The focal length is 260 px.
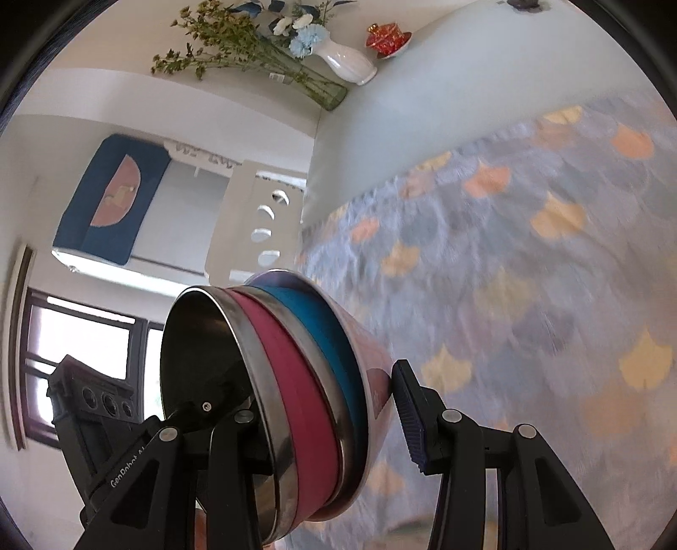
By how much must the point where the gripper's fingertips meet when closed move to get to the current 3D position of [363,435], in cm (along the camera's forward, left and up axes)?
(-3.7, -0.7, -1.7)

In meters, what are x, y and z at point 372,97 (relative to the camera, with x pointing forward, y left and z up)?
(0.444, -0.069, 0.441)

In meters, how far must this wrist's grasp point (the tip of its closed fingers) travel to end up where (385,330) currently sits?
0.168

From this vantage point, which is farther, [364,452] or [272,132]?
[272,132]

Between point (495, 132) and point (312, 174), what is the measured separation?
0.442 metres

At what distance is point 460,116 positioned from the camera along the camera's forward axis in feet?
0.847

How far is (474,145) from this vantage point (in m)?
0.238

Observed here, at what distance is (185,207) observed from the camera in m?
0.873

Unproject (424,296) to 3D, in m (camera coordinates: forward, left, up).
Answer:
(0.259, -0.085, 0.002)

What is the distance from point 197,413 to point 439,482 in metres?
0.215

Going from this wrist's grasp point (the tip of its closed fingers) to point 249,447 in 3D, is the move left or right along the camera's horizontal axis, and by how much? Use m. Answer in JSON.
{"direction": "left", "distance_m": 0.030}

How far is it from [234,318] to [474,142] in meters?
0.313

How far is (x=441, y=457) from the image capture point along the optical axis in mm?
63

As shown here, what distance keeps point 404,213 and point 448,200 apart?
0.064m

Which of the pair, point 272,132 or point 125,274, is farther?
point 125,274

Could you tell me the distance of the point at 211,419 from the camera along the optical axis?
11.3 centimetres

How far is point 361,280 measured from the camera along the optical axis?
13.57 inches

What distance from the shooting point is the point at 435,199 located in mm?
273

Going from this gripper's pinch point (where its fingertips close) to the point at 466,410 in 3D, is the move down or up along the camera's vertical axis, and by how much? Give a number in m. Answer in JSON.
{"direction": "down", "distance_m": 0.060}

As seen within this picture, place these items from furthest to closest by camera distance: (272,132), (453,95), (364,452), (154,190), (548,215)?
(154,190), (272,132), (453,95), (548,215), (364,452)

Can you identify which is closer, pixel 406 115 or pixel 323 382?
pixel 323 382

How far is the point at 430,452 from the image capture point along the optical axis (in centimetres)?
6.6

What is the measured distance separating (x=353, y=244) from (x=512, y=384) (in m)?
0.282

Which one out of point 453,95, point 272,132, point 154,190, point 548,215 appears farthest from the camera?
point 154,190

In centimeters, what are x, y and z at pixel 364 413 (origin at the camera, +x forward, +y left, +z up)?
(9.3, -0.9, -4.4)

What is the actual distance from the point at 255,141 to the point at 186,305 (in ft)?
2.337

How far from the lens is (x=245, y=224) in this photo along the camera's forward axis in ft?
1.897
